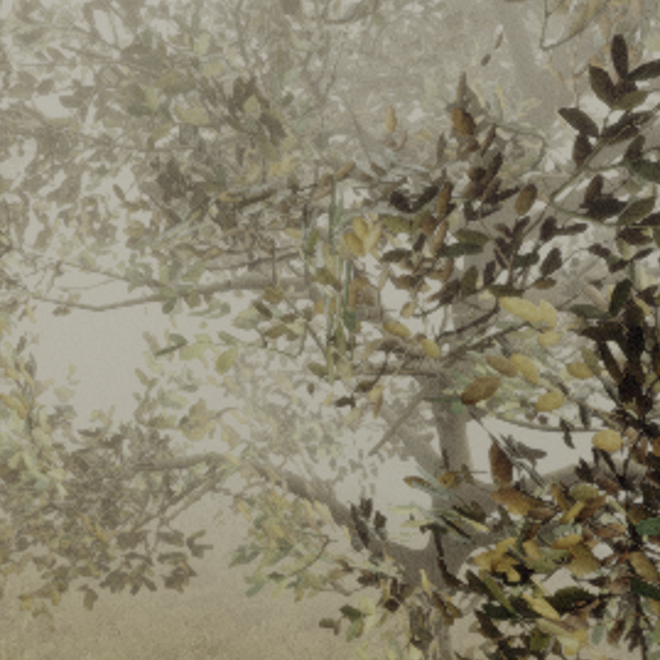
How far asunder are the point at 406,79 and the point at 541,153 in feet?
13.9

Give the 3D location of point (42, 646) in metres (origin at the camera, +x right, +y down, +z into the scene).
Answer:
(-3.91, 4.33, 10.30)

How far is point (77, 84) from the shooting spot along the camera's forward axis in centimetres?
747

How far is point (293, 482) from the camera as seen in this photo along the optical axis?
8167 mm

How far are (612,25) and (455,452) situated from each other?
4.50 metres

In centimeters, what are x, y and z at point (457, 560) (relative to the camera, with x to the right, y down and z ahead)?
(130, 240, 799)

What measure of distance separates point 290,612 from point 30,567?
16.2 ft

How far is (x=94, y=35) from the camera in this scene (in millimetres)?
7239

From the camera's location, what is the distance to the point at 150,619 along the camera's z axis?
12.7 m

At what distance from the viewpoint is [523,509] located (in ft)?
11.0

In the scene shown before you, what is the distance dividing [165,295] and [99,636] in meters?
6.76

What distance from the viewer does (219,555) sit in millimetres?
17364

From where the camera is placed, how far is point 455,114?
3005 mm

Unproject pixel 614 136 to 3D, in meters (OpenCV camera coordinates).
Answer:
(1.13, -0.76, 3.23)

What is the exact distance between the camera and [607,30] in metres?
4.72

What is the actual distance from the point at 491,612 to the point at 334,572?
228 centimetres

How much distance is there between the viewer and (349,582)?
17901mm

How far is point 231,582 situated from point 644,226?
14.2m
